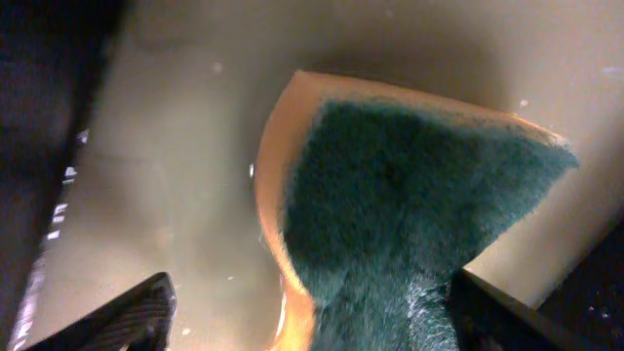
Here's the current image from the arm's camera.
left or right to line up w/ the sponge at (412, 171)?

right

